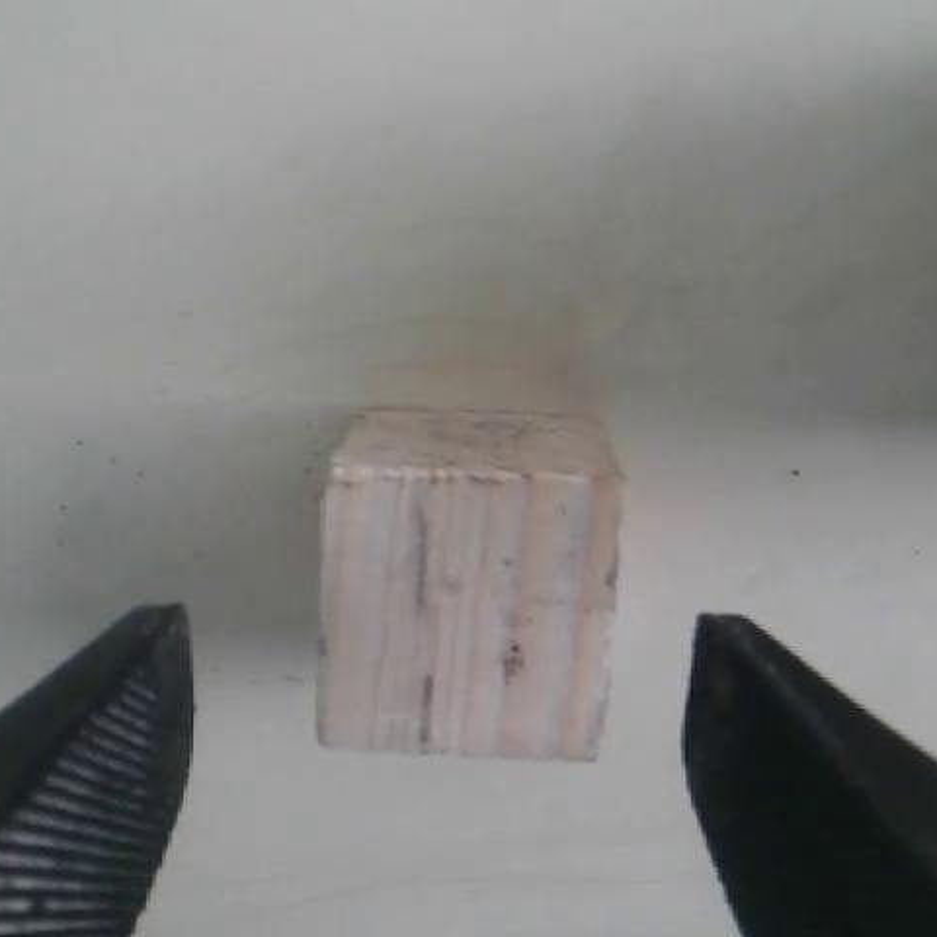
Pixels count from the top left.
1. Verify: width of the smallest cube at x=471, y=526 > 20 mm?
yes
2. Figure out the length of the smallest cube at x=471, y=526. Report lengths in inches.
Best guess, 2.6 in.
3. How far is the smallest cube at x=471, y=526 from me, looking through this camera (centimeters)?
Roughly 15.5 cm from the viewpoint.
